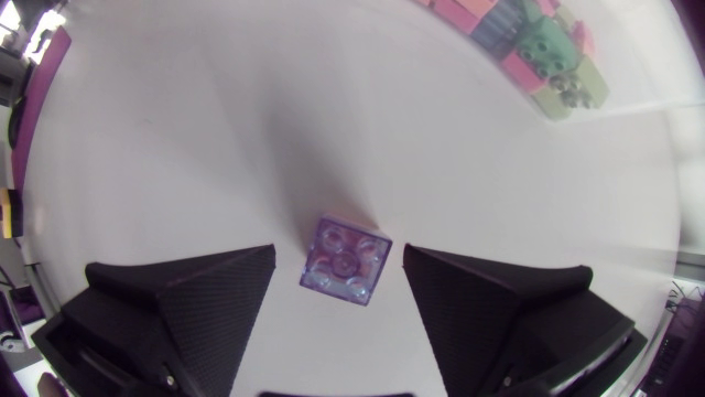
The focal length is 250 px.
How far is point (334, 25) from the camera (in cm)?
14.4
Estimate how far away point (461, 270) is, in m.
0.06
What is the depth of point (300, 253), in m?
0.14
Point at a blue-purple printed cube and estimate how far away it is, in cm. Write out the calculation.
Position in the image: (348, 253)
Edge pixels: (311, 249), (380, 271)
Span in pixels = √((380 − 311)² + (271 − 249)²) = 72 px
True span ≈ 3.0 cm
Distance = focal length × true span ÷ span in pixels = 250 × 3.0 ÷ 72 = 10.4 cm
